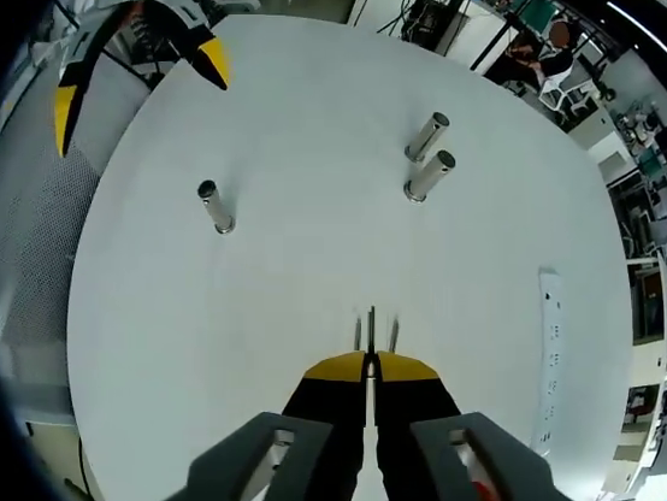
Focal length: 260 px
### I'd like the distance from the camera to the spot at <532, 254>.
roughly 10.7 inches

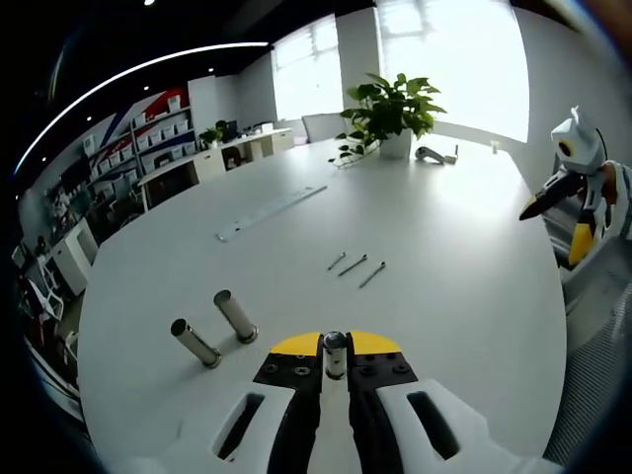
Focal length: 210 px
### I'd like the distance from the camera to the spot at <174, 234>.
roughly 16.3 inches

